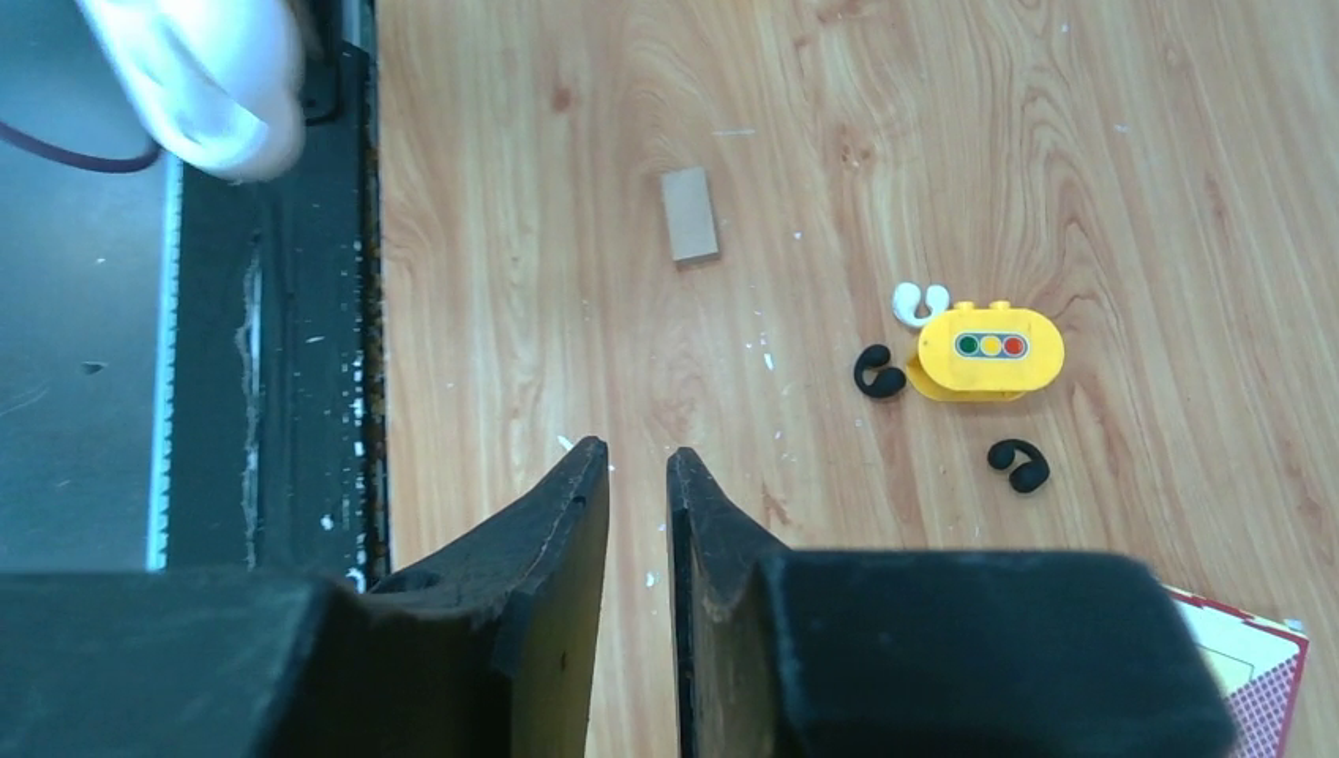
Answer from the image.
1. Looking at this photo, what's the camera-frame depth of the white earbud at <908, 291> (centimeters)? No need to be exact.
Depth: 34 cm.
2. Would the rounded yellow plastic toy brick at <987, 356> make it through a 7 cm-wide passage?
yep
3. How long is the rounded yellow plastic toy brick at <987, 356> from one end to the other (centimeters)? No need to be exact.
Roughly 6 cm.
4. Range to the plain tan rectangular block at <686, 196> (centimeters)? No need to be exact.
Looks like 36 cm.
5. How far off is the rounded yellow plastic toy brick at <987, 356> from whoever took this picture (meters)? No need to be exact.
Somewhere near 0.30 m.
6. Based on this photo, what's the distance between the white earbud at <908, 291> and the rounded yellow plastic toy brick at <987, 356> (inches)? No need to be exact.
2 in
